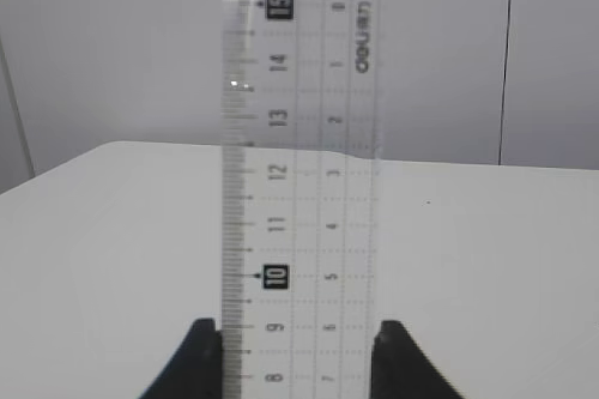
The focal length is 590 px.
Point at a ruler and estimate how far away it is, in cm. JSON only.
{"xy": [301, 40], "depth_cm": 10.3}
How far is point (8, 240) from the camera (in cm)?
67.4
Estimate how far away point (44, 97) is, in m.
1.070
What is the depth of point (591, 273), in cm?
49.9
